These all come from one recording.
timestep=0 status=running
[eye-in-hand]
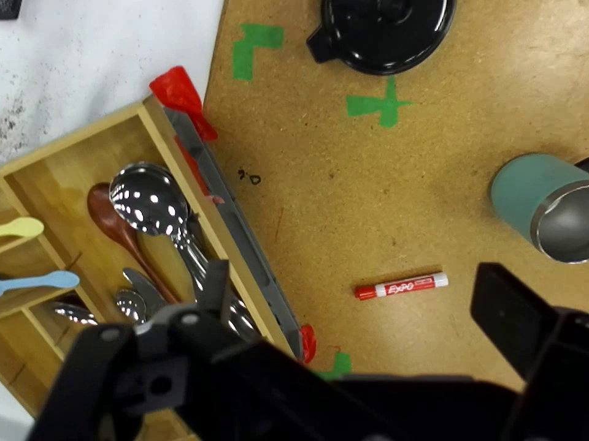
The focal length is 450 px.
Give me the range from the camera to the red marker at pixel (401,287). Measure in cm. Approximately 60.2 cm
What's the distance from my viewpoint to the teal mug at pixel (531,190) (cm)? Approximately 48.6 cm
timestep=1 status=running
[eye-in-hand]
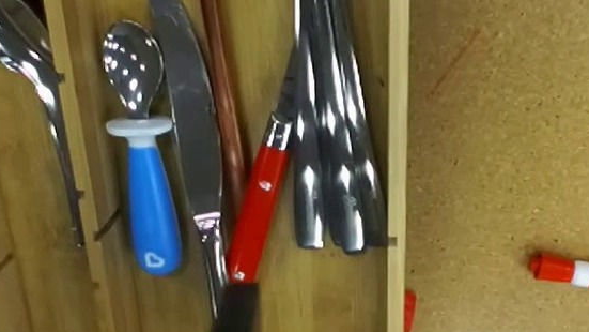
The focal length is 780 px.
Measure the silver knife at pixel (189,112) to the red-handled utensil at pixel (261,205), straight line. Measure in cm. Approximately 5.5 cm
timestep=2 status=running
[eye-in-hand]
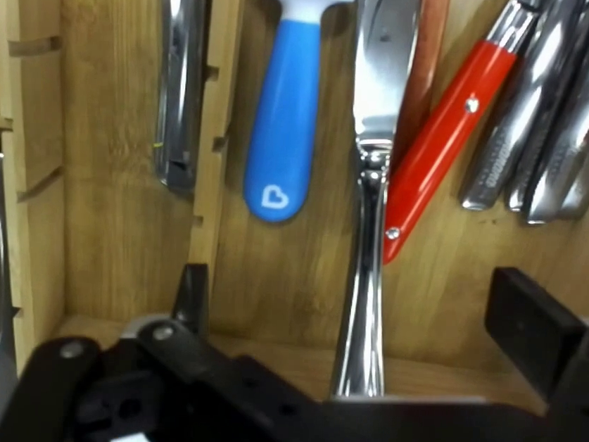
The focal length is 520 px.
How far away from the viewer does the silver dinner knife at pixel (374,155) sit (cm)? Approximately 17.7 cm
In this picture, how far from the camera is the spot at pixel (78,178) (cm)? Approximately 19.8 cm
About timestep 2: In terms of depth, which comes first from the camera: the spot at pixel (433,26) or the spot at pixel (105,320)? The spot at pixel (433,26)
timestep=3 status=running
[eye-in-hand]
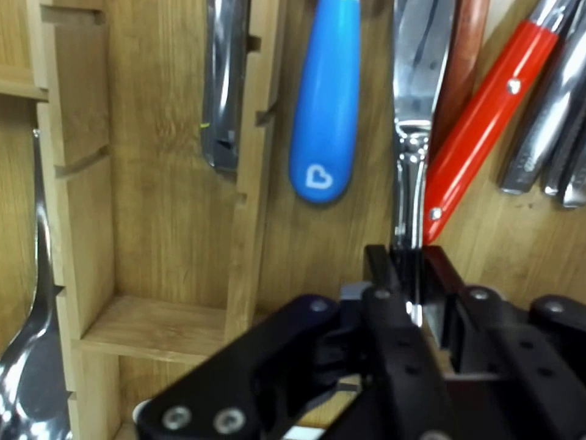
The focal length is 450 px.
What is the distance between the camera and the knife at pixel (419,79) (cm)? Approximately 14.6 cm
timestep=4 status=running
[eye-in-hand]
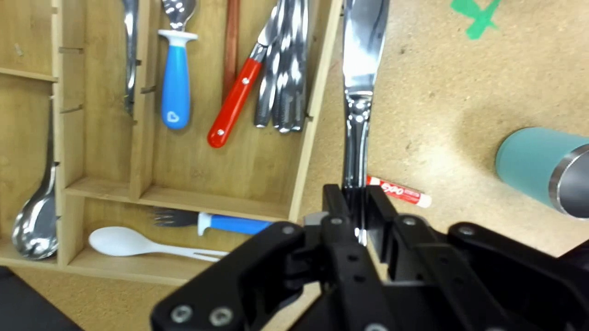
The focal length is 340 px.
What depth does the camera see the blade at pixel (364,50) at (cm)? Approximately 15.0 cm
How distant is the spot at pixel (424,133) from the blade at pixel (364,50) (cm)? Approximately 34.3 cm
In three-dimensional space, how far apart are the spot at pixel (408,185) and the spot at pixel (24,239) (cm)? Approximately 45.0 cm
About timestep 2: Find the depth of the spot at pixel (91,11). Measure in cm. Approximately 17.4 cm
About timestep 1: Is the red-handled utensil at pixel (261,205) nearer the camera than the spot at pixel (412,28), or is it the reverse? The red-handled utensil at pixel (261,205)
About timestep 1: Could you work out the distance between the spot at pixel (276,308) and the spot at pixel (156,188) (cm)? Approximately 9.4 cm
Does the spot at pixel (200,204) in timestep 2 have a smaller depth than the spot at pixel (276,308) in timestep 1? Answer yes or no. Yes
